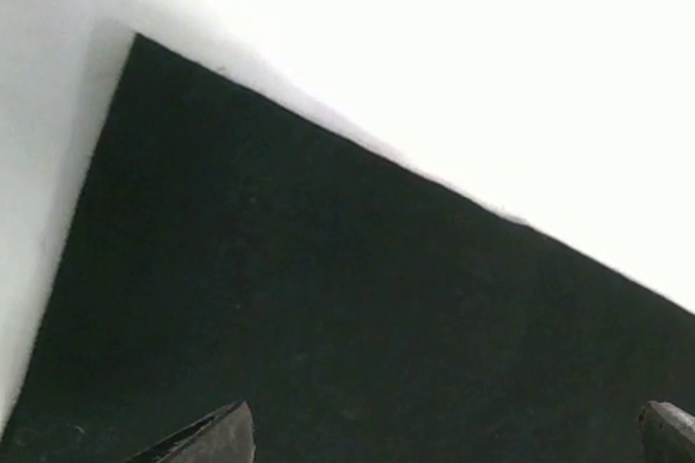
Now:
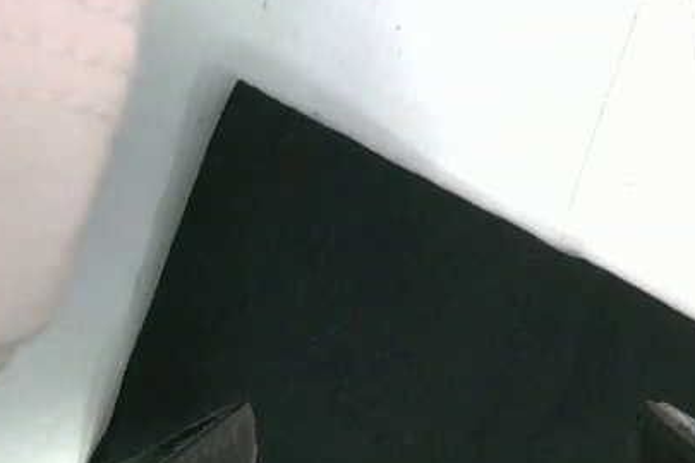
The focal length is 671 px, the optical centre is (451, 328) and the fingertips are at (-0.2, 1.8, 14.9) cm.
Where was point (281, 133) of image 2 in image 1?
[187, 88]
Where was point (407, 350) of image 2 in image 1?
[342, 319]
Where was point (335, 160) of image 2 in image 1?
[249, 117]
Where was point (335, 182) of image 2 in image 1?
[250, 141]
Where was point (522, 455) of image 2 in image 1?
[477, 431]
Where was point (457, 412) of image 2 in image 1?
[402, 384]
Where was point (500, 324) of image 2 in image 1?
[441, 293]
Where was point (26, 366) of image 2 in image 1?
out of view
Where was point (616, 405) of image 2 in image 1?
[576, 380]
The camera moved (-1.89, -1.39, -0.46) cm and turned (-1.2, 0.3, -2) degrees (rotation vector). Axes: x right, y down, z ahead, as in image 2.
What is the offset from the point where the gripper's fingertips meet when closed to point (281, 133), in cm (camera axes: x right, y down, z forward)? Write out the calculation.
Same point in image 1: (187, 88)
Lens distortion: small
With the camera's turn undone = (187, 88) rotated by (1.2, -0.3, 2) degrees = (190, 62)
Shift in x = 190 - 281 = -91 px
Pixels from centre = 190 - 451 = -261 px
Depth = (focal length * move right - pixels from centre * move ahead) / shift = (671 * (-1.89) - (-261) * (-0.46)) / (-91) = (-1268.19 - 120.06) / (-91) = -1388.25 / (-91) = 15.3 cm
Right of the camera = (x - centre x) * depth / focal length = (281 - 451) * 15.3 / 671 = -3.9 cm
Down from the camera = (y - centre y) * depth / focal length = (133 - 328) * 15.3 / 671 = -4.4 cm
From the fingertips = (right, down, depth) - fingertips = (-3.9, -4.4, 15.3) - (-0.2, 1.8, 14.9) = (-3.7, -6.2, 0.4) cm
Between the fingers? no
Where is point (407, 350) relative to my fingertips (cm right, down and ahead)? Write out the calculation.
Same point in image 1: (342, 319)
Lens distortion: small
With the camera's turn undone = (342, 319) rotated by (1.2, -0.3, 2) degrees = (339, 301)
Shift in x = 339 - 407 = -68 px
Pixels from centre = 339 - 451 = -112 px
Depth = (focal length * move right - pixels from centre * move ahead) / shift = (671 * (-1.89) - (-112) * (-0.46)) / (-68) = (-1268.19 - 51.52) / (-68) = -1319.71 / (-68) = 19.4 cm
Right of the camera = (x - centre x) * depth / focal length = (407 - 451) * 19.4 / 671 = -1.3 cm
Down from the camera = (y - centre y) * depth / focal length = (350 - 328) * 19.4 / 671 = 0.6 cm
From the fingertips = (right, down, depth) - fingertips = (-1.3, 0.6, 19.4) - (-0.2, 1.8, 14.9) = (-1.1, -1.2, 4.5) cm
Between the fingers? no
